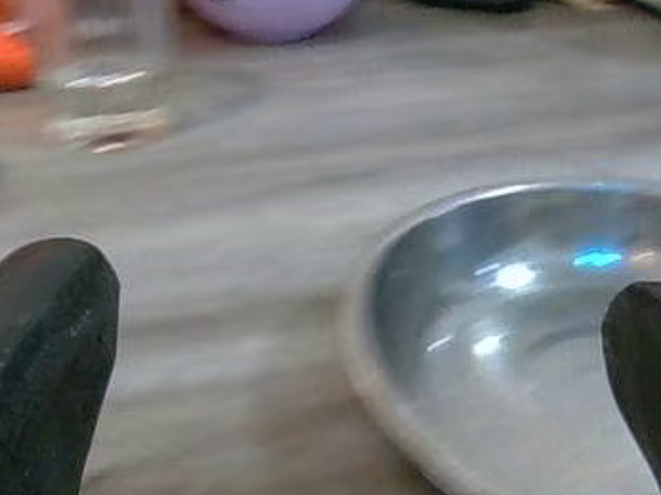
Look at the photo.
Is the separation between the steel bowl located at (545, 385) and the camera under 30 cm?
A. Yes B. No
A.
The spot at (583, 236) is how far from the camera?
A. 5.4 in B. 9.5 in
B.
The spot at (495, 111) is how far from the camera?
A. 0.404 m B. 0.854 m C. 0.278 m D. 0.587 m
A.
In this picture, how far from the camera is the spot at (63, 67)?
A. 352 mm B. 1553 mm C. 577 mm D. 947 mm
A.
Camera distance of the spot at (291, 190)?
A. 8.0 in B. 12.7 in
B.
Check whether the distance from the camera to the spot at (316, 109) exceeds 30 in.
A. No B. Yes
A.
